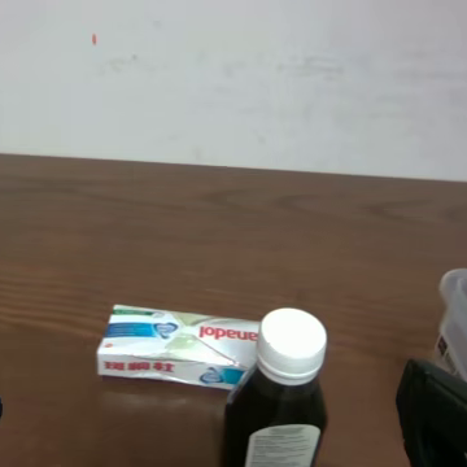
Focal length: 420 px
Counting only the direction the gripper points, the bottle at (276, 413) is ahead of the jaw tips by 2.6 inches.
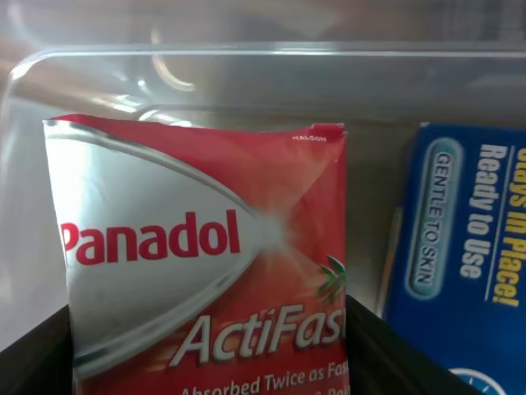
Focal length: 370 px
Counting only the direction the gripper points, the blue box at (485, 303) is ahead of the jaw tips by 0.3 inches.
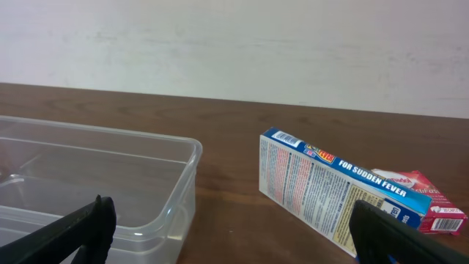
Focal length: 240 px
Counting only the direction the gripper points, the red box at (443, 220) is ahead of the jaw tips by 5.4 inches.
